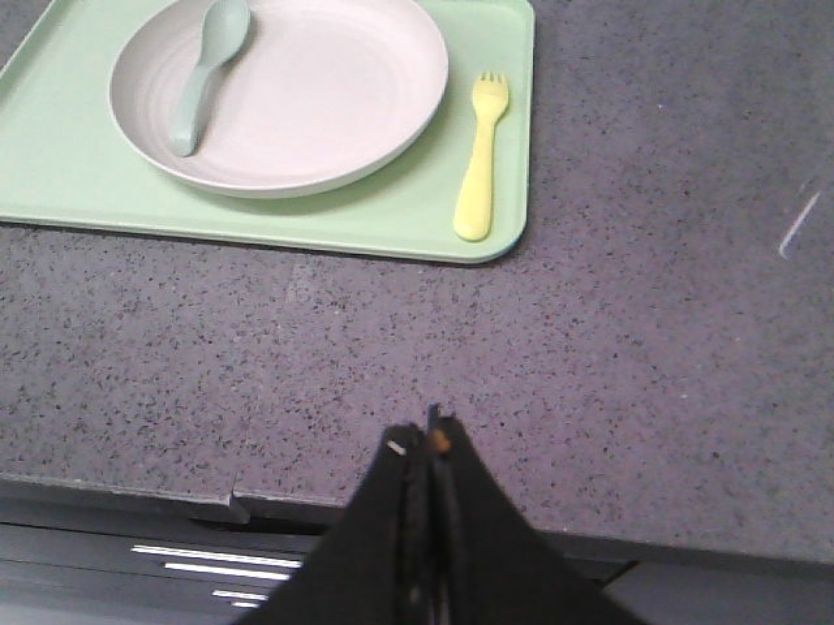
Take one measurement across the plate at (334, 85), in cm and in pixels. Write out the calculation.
Actual span ≈ 21.3 cm
Edge pixels: (110, 98), (439, 98)
Span in the image = 439 - 110 = 329 px
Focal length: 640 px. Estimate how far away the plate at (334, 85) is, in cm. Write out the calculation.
Depth = focal length · actual span / span in the image = 640 · 21.3 / 329 = 41.4 cm
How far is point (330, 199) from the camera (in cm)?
40.0
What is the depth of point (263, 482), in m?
0.31
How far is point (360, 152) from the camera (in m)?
0.42
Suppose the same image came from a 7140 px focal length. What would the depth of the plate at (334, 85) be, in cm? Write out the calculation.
Depth = focal length · actual span / span in the image = 7140 · 21.3 / 329 = 462.3 cm
